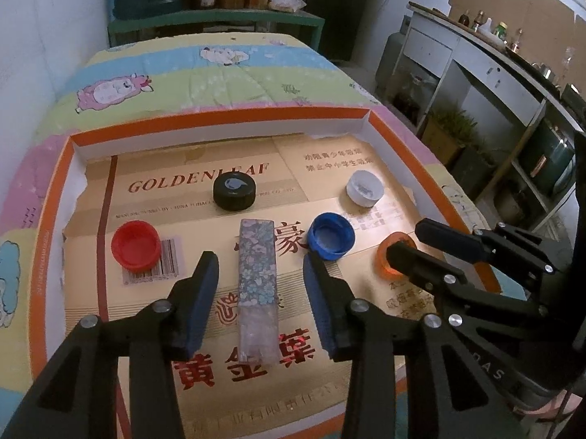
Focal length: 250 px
the floral block located at x=256, y=275_width: 1.9 cm
